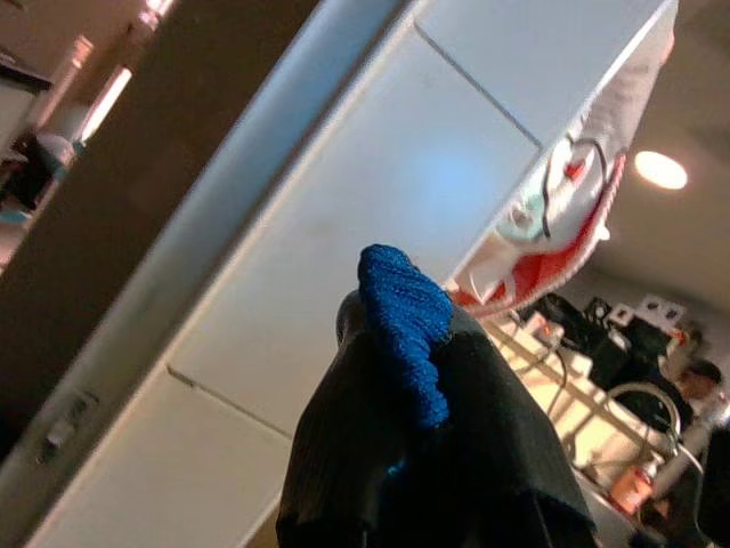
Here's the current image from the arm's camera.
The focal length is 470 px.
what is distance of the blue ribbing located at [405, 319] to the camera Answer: approx. 2.6 inches
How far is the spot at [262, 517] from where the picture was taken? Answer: approx. 15.5 inches
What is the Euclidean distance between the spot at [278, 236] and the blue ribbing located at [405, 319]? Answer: approx. 10.2 inches
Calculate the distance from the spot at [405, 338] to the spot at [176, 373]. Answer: approx. 12.3 inches
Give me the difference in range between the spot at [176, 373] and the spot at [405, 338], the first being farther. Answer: approx. 10.6 inches
